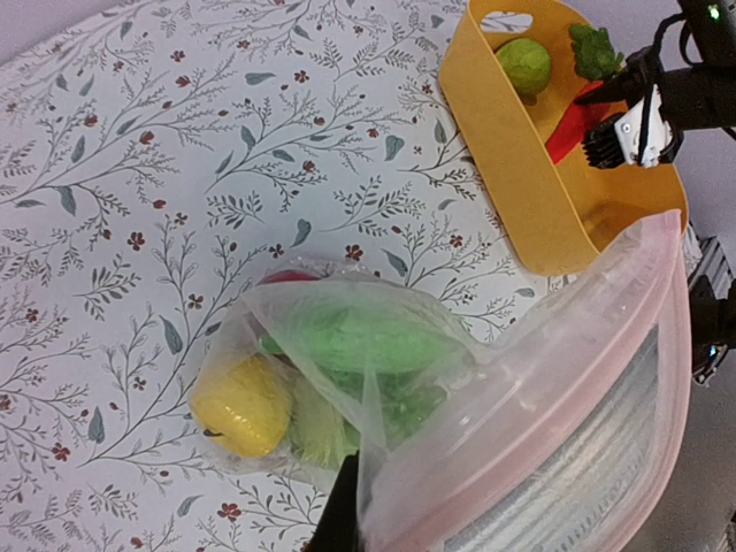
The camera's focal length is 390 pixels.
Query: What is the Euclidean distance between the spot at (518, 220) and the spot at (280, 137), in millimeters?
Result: 245
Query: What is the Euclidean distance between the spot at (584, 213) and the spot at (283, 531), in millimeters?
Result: 477
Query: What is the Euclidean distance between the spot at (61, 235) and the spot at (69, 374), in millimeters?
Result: 128
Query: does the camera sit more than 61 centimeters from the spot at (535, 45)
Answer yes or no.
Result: no
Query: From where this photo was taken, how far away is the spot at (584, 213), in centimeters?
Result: 43.0
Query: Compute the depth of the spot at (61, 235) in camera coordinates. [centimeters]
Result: 29.0
